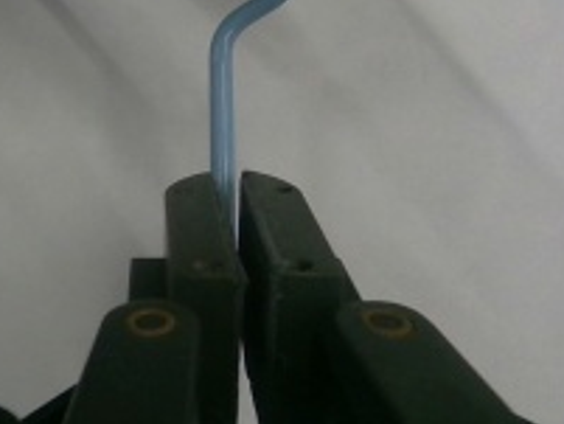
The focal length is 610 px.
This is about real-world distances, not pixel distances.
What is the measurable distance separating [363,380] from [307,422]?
0.057ft

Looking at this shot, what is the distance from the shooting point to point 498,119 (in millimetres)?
170

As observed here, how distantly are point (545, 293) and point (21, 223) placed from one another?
12.7 cm

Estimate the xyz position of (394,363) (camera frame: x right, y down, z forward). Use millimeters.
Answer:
(11, 15, 66)

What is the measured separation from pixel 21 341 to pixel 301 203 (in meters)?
0.076

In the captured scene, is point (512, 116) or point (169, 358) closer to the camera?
point (169, 358)

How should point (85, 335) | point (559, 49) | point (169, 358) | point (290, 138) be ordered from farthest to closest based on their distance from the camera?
point (559, 49) > point (290, 138) > point (85, 335) > point (169, 358)

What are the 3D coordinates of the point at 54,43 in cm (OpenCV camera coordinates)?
(-5.8, -4.3, 14.8)

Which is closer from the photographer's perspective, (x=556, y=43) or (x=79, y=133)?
(x=79, y=133)

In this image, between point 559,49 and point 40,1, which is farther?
point 559,49

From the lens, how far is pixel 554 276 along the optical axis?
0.163 m

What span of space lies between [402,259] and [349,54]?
55mm

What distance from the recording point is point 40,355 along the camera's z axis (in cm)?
13.0

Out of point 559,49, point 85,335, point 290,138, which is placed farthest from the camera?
point 559,49

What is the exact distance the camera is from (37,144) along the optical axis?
141 mm

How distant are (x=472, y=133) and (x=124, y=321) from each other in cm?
12.3

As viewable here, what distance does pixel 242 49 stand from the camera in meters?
0.159

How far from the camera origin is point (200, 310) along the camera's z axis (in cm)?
7.6

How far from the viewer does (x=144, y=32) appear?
154 millimetres

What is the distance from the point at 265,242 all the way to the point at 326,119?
0.263 feet

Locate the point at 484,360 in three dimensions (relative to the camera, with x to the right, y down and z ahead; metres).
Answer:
(0.046, 0.035, 0.153)

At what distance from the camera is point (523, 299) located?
0.523 feet

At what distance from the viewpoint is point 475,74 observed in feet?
0.565
